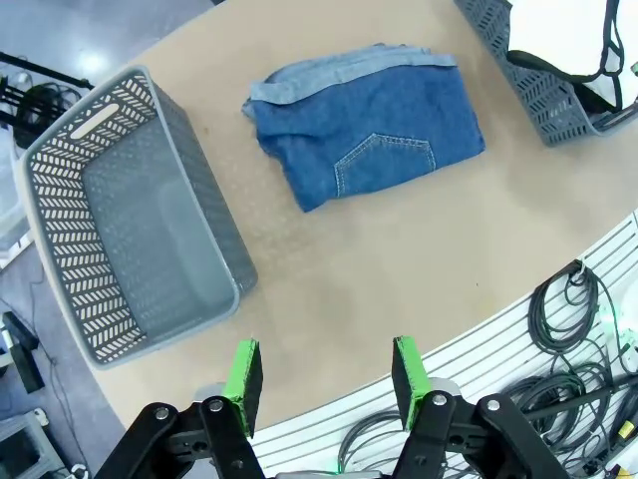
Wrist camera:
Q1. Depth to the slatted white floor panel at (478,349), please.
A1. Roughly 59.3 cm.

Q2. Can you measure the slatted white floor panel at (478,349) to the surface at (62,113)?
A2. Roughly 195.5 cm.

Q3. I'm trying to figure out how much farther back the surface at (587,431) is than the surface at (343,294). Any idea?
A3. Roughly 11.1 cm.

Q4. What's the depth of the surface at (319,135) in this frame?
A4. Roughly 41.3 cm.

